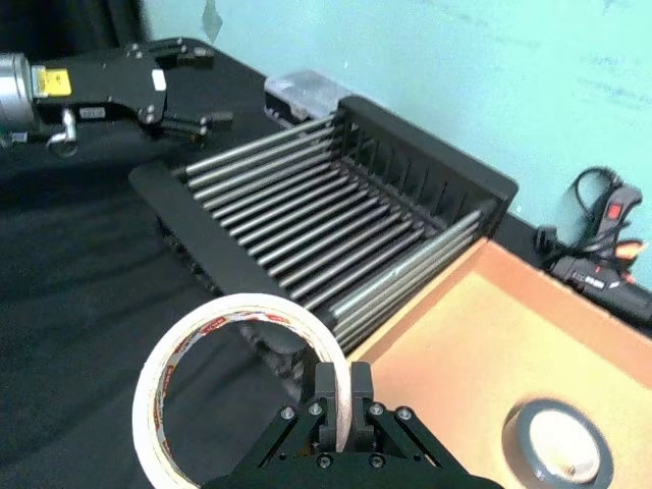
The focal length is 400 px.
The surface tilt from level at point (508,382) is 1°.
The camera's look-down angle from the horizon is 44°.
